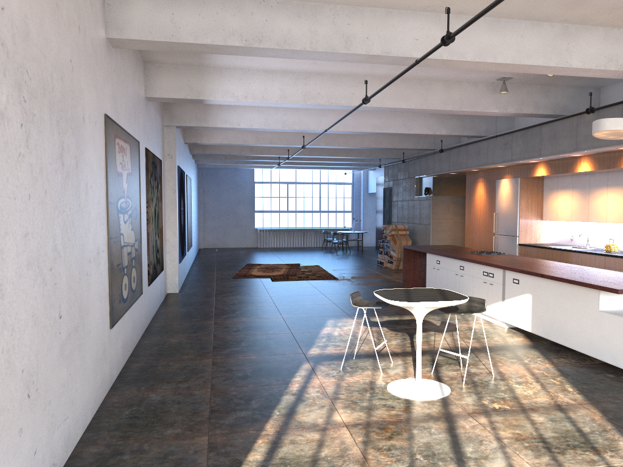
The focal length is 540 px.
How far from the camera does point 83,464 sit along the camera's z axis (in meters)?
3.76

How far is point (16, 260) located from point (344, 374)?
3653 millimetres

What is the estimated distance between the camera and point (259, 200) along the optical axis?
2457 centimetres

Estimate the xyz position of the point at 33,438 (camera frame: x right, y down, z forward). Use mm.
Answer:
(-1754, 1126, 3145)

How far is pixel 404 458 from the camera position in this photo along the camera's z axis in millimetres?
3863

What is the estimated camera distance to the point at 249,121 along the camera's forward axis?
11.3 meters

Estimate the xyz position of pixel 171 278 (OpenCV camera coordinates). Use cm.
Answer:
(-342, 69, 1131)

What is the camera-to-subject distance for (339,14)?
5789 millimetres

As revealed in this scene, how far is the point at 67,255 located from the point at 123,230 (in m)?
2.35

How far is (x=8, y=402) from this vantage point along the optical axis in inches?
109

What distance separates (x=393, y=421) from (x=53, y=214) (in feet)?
10.0

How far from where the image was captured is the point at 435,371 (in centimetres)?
593

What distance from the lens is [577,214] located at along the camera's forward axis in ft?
34.2

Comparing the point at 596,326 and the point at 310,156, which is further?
the point at 310,156

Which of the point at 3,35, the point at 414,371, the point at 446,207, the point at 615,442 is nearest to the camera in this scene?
the point at 3,35

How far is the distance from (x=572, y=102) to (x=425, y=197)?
5.99 meters

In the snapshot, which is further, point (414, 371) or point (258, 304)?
point (258, 304)

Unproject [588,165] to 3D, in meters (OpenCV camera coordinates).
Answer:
(4.38, -1.38, 9.29)

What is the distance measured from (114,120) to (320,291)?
21.8ft

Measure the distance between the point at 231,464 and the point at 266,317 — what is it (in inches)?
199

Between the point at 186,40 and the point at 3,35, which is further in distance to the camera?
the point at 186,40

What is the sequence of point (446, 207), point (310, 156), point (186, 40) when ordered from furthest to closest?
1. point (310, 156)
2. point (446, 207)
3. point (186, 40)

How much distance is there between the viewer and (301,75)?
28.3ft
